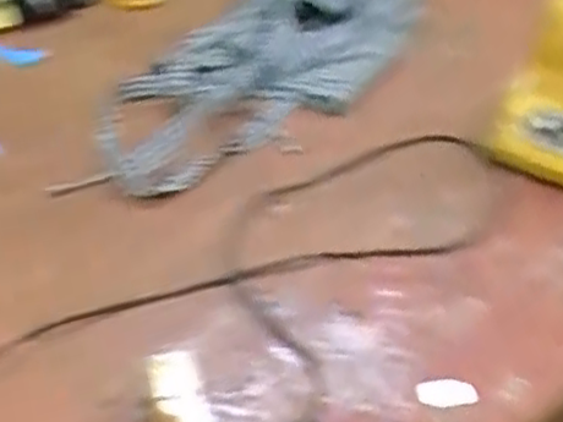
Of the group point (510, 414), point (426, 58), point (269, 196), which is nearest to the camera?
point (510, 414)

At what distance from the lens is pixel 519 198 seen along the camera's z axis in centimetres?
99.3

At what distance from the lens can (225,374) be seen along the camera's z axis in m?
0.77

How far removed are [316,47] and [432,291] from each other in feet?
1.38

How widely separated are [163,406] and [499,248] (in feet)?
1.41

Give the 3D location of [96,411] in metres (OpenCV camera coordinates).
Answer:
(-0.166, 0.179, 0.739)

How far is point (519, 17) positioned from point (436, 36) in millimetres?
120

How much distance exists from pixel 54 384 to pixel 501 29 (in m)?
0.78

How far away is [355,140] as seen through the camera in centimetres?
109.3

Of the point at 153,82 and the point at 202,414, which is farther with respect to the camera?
the point at 153,82

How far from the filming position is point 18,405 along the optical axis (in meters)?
0.71

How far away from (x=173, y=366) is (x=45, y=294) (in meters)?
0.33

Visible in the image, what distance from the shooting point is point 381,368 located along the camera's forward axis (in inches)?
31.28

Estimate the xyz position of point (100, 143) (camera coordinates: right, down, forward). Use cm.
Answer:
(-20.9, -7.8, 95.1)

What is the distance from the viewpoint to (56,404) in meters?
0.73

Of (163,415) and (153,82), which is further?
(153,82)

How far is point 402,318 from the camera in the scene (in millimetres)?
871

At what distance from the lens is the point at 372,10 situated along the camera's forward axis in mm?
1211

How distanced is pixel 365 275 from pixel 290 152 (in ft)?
0.67

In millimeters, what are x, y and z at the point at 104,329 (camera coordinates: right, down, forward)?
(-167, 112, 781)

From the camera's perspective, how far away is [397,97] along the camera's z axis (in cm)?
113.3

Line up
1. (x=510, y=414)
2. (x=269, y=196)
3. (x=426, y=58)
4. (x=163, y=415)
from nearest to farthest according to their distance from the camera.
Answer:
(x=163, y=415) → (x=510, y=414) → (x=269, y=196) → (x=426, y=58)
